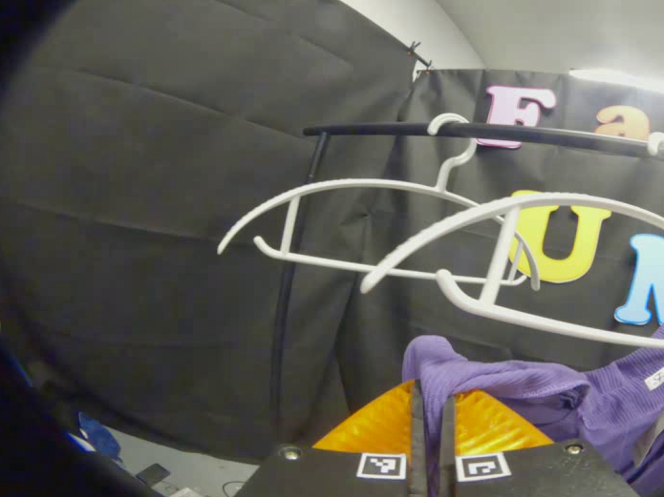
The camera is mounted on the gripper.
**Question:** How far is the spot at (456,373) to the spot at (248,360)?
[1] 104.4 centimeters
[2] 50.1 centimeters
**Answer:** 1

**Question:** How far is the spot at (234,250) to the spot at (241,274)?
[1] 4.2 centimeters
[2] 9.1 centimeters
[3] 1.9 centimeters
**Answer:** 2

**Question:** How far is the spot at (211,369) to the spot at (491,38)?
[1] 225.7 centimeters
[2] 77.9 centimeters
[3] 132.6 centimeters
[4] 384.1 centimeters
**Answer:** 4

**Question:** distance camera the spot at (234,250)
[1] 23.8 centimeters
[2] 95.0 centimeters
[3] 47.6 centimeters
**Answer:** 2

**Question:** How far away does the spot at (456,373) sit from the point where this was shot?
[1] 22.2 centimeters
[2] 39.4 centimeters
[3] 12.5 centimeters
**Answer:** 3

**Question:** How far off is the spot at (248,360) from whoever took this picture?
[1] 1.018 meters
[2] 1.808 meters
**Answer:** 1

